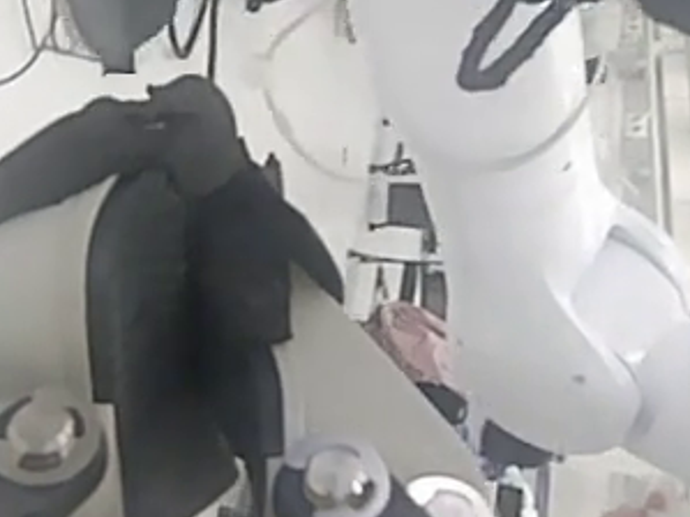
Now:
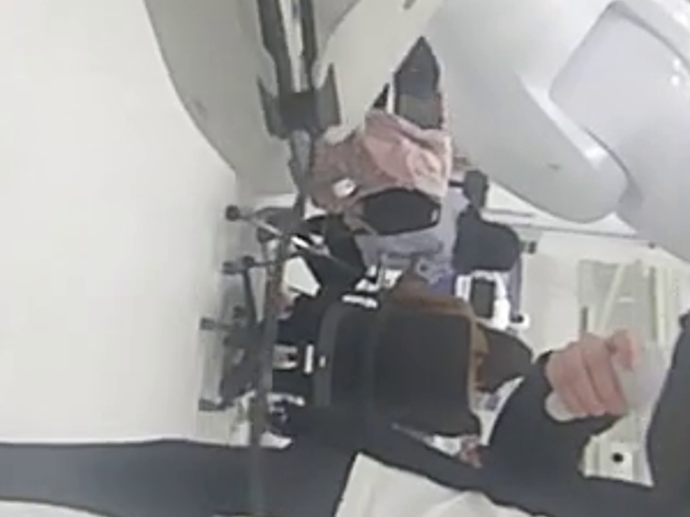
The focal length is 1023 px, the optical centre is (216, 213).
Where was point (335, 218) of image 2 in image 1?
hidden
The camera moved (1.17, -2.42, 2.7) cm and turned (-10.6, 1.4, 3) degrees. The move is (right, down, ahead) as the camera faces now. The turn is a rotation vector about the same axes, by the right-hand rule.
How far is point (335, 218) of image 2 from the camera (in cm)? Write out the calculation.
In image 1: hidden, so can't triangulate
Depth by eye ≈ 424.9 cm
